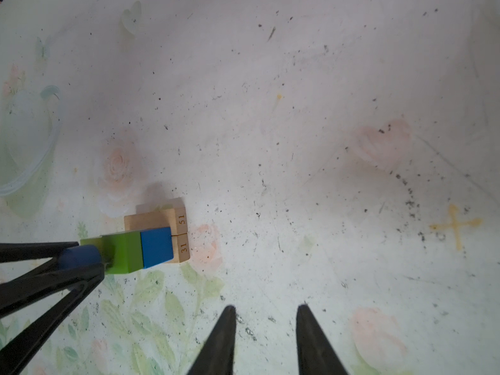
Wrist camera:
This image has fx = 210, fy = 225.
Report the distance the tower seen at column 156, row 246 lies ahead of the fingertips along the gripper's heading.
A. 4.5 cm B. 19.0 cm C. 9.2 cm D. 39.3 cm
C
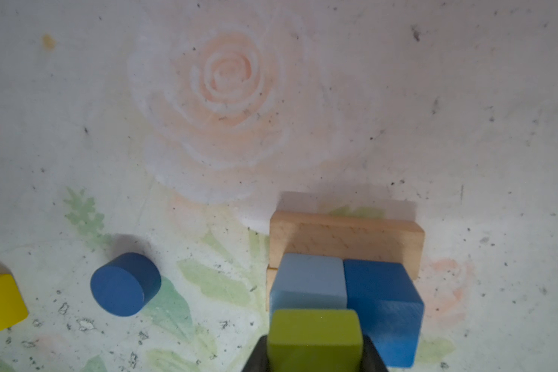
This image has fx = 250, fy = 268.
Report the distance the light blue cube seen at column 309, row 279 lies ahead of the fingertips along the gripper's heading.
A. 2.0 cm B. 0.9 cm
A
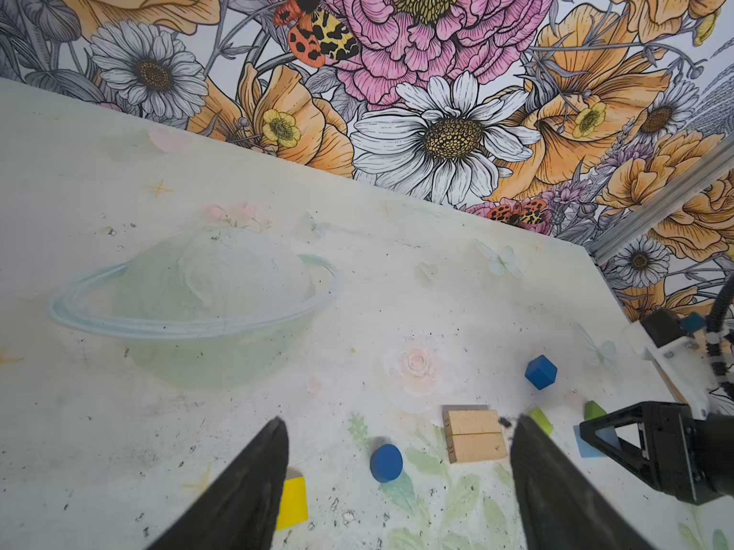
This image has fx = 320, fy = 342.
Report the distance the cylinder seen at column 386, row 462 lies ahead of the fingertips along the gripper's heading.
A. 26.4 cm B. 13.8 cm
B
